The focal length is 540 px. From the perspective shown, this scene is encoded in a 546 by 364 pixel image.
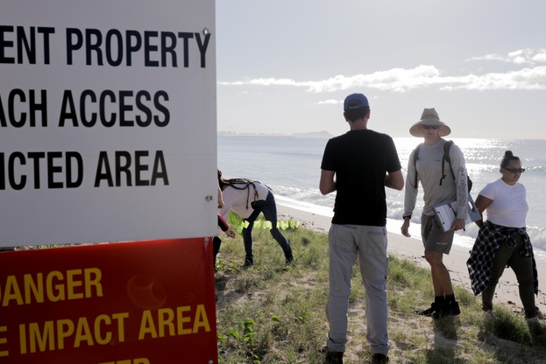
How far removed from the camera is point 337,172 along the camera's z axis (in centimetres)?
445

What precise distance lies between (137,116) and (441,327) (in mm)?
4386

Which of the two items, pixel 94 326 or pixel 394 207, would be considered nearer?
pixel 94 326

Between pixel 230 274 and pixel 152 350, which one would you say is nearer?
pixel 152 350

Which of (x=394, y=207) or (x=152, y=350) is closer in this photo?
(x=152, y=350)

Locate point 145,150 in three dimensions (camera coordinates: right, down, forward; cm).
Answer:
(-58, -14, 238)

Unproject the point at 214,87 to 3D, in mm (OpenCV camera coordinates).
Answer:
(-275, -439, 2476)

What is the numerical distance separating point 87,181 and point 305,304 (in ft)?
13.2

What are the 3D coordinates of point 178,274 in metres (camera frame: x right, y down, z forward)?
(-0.44, 0.43, 2.45)

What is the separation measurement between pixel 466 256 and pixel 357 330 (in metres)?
8.85

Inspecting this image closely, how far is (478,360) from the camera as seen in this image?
4.72 m

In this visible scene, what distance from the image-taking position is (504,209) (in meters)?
6.05

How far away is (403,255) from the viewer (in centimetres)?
1280

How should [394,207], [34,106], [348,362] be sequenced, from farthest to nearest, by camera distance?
[394,207], [348,362], [34,106]

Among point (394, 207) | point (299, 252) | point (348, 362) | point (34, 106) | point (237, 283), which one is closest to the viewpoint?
point (34, 106)

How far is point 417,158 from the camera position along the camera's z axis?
19.3 ft

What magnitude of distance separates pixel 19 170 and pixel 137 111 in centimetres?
56

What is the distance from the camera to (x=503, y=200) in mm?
6048

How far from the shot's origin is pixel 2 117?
7.06 ft

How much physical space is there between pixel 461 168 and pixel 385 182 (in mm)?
1479

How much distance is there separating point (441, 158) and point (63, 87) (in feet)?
14.2

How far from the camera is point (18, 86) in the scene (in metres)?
2.17

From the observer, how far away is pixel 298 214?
73.5 ft
